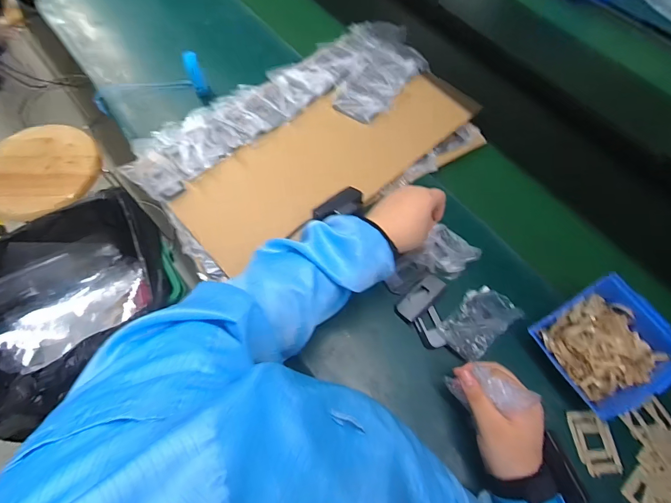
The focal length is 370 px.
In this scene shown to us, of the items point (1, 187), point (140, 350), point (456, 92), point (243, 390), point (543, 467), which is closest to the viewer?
point (243, 390)

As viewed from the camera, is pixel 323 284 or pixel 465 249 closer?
pixel 323 284

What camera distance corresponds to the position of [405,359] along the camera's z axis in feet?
1.57

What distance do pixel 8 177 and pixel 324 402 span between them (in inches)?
44.12

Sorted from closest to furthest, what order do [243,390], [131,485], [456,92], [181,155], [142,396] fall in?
1. [131,485]
2. [142,396]
3. [243,390]
4. [181,155]
5. [456,92]

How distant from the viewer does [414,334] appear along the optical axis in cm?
48.4

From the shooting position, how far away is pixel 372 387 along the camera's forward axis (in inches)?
18.35

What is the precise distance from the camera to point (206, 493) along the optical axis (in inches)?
6.69

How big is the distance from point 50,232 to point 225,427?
805 mm

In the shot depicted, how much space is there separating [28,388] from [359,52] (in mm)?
802

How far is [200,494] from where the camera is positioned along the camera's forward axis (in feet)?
0.55

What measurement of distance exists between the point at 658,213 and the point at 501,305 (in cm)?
37.2

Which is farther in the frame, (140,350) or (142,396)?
(140,350)

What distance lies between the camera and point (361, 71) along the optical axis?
0.67 meters

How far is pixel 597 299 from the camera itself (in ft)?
1.53

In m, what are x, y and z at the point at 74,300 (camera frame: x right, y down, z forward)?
(-0.590, 0.110, 0.826)

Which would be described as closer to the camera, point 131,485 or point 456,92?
point 131,485

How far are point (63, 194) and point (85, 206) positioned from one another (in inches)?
10.04

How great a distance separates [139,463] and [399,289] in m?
0.39

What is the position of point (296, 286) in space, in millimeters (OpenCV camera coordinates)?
(-40, 36, 381)

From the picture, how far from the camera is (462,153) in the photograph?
619 mm

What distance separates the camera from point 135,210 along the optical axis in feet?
2.35

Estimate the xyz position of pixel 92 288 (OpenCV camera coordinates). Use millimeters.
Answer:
(-562, 86, 847)
